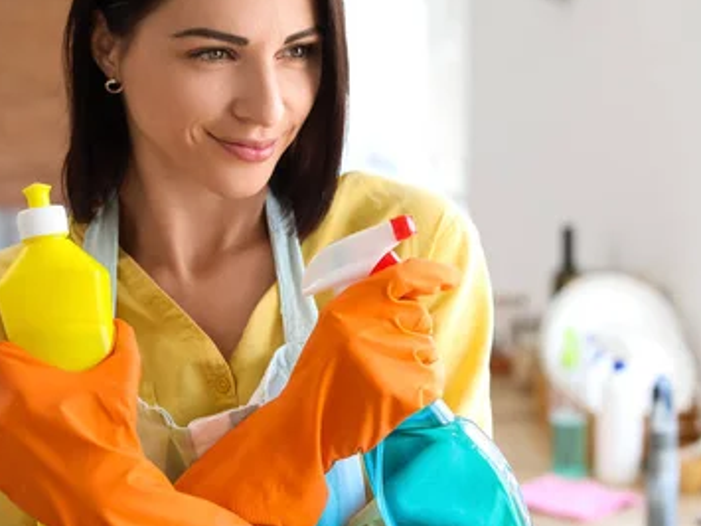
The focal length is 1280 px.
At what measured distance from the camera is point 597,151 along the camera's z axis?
2.47m

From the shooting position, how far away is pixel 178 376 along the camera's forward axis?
1065 millimetres

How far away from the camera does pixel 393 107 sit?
15.3 ft

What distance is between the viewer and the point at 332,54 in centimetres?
103

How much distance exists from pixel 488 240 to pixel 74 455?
2.45m

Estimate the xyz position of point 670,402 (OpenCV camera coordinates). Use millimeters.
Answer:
(418, 182, 1655)

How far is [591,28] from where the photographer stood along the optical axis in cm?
245

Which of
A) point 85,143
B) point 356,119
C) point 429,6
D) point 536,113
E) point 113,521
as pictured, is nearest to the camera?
point 113,521

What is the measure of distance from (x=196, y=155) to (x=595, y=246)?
1.61 meters

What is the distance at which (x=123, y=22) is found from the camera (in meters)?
1.02

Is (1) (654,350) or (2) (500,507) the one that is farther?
(1) (654,350)

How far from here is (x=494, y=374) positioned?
2.73 metres

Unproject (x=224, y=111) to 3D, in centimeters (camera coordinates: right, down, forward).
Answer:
(-10, -12, 99)

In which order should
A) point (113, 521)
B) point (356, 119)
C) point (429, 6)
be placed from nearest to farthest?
1. point (113, 521)
2. point (429, 6)
3. point (356, 119)

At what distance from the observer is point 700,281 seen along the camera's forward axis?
6.77ft

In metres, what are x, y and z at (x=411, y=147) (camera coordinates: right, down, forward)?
(0.21, -0.40, 4.46)

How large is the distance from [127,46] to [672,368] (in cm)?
126

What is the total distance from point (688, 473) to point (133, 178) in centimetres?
108

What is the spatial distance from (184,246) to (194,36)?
23cm

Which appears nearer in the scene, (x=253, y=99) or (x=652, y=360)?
(x=253, y=99)

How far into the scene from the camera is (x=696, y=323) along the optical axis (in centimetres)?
209

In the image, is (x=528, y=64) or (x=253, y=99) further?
(x=528, y=64)

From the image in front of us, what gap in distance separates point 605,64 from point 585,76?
0.36 feet
